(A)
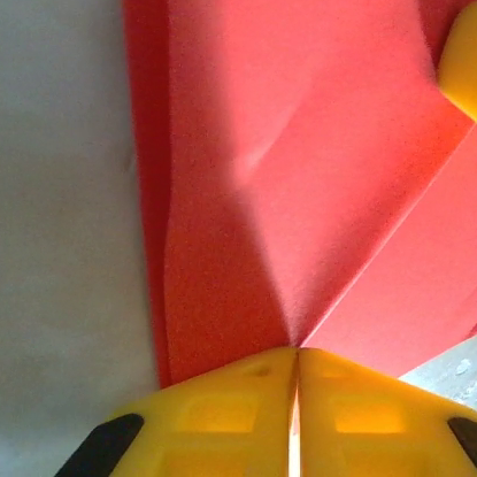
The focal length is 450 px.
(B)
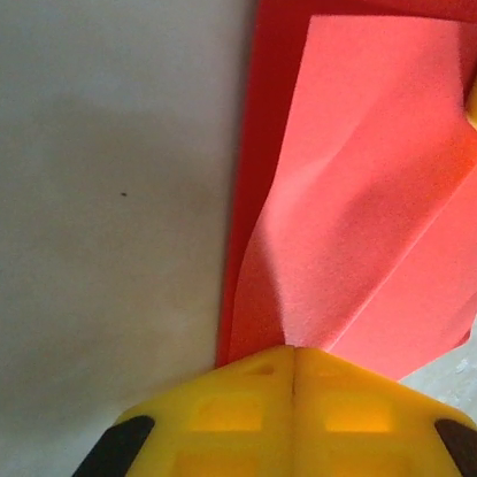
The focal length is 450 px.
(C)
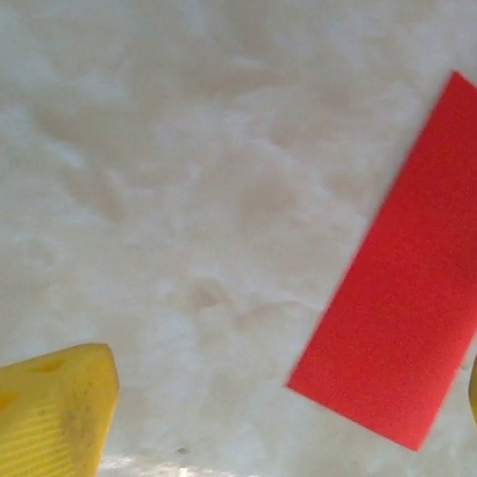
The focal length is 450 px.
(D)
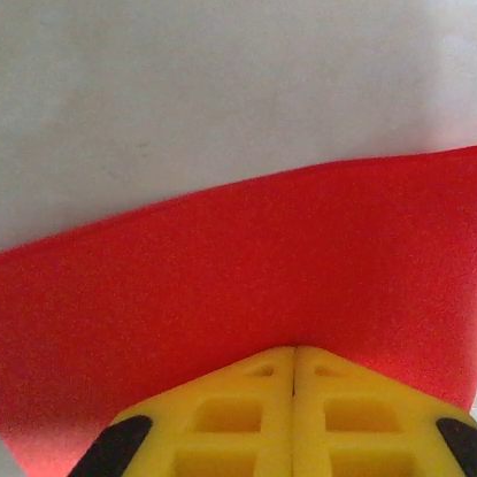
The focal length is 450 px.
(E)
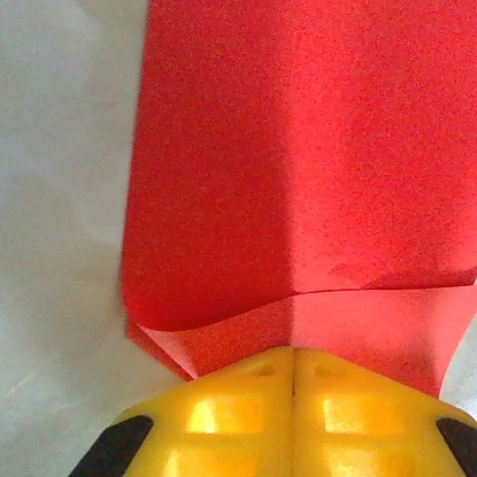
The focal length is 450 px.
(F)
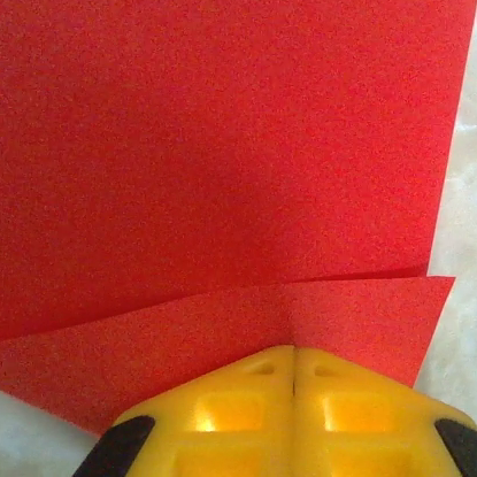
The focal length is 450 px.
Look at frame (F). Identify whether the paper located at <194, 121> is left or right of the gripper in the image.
I'm going with left.

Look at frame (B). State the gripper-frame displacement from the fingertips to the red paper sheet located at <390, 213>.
0.8 inches right, 1.2 inches up and 0.5 inches forward in the hand's frame.

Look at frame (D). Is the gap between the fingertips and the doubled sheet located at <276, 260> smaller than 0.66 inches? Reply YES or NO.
NO

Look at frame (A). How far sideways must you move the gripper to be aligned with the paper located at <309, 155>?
0.1 inches right, approximately.

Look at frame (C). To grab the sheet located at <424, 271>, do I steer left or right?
I'm going with right.

